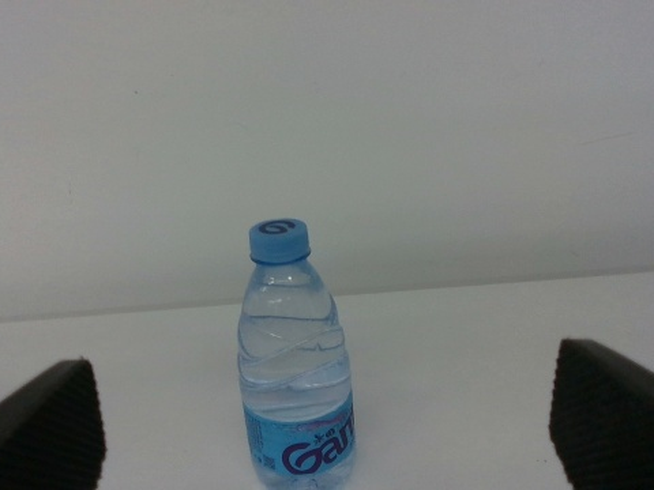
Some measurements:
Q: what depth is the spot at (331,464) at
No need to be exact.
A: 0.35 m.
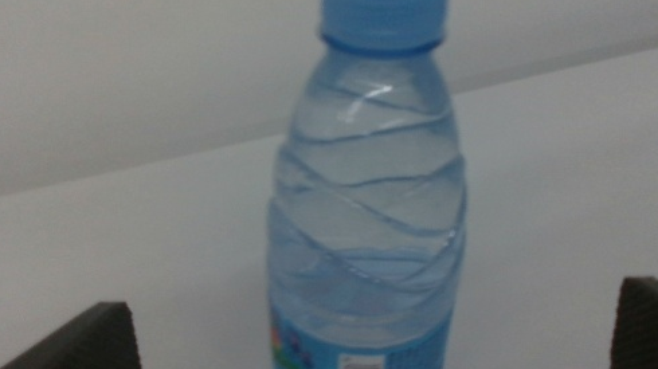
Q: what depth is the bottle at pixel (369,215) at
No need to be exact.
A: 0.17 m.
